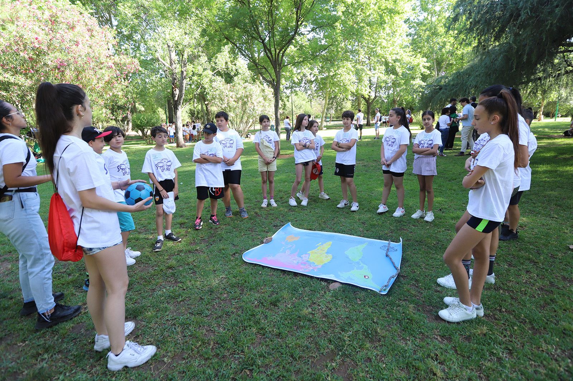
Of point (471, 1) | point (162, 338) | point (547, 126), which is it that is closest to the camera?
point (162, 338)

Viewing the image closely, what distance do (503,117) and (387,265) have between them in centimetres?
205

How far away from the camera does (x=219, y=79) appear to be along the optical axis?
81.4 ft

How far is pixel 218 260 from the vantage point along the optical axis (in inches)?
159

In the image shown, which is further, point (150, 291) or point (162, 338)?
point (150, 291)

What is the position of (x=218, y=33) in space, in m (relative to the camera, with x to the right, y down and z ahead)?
(-2.81, -6.44, 12.12)

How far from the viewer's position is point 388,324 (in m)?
2.68

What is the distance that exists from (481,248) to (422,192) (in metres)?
2.78

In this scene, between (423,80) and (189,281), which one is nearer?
(189,281)

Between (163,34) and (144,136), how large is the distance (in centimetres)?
1370

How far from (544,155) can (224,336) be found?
12.0 m

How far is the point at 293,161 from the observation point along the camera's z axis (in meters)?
12.0

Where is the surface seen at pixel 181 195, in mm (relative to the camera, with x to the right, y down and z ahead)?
(-2678, 132, 7480)

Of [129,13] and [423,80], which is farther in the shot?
[423,80]

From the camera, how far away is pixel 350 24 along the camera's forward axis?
41.9 feet

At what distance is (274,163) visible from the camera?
6.41 m

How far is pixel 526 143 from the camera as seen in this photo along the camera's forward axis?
9.82ft

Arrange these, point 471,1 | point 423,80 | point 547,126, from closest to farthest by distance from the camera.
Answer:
1. point 471,1
2. point 547,126
3. point 423,80

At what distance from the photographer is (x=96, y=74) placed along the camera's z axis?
13.8 metres

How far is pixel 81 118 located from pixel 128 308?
195 cm

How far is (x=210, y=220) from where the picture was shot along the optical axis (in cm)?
569

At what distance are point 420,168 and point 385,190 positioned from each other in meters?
0.79

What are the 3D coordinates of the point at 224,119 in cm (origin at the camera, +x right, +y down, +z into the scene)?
(-115, -131, 543)
